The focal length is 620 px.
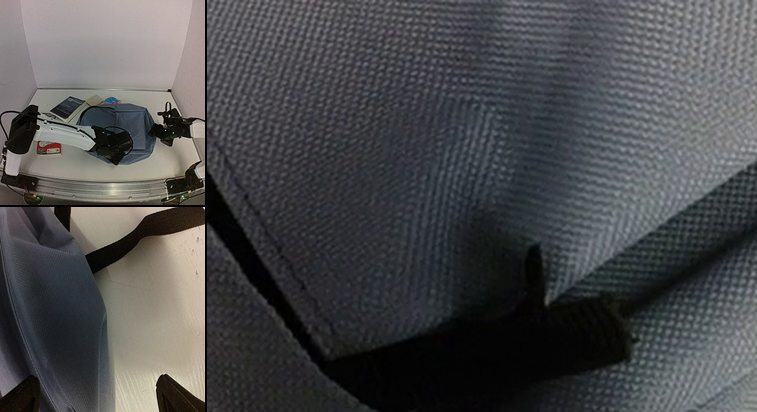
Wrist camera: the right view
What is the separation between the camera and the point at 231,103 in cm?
8.4

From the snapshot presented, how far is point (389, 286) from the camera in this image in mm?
79

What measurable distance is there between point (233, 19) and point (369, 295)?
45 mm

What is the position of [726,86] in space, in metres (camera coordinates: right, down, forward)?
(0.031, -0.016, 0.077)

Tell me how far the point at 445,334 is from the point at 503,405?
1.6 centimetres

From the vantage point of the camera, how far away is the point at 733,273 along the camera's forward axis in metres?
0.08

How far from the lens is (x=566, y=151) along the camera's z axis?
7.8 cm

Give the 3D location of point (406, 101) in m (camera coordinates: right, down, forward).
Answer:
(-0.010, -0.014, 0.083)

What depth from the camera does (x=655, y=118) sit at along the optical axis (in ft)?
0.25

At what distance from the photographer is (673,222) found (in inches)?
3.29

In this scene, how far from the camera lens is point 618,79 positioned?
0.256ft

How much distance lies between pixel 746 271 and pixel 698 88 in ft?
0.08

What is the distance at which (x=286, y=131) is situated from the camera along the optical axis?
0.08 metres

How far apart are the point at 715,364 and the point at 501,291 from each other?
0.101 feet

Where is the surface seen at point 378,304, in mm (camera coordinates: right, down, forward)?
(-13, 12, 79)

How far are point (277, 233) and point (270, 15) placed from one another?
32 mm

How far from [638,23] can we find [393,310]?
1.92 inches

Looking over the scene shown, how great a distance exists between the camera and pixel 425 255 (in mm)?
80
